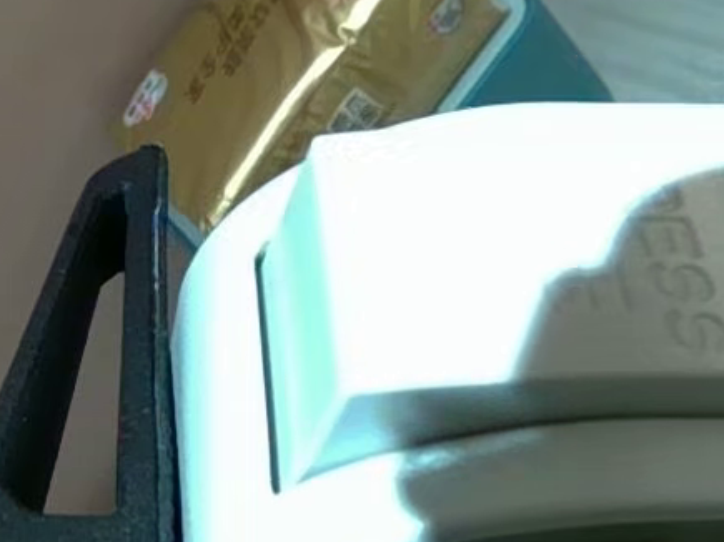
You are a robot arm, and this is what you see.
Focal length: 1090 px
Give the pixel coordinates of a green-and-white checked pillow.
green-and-white checked pillow not found
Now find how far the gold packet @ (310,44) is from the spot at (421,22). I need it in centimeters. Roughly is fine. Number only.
4
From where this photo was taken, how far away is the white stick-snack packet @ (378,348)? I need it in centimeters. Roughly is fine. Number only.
no white stick-snack packet in this image
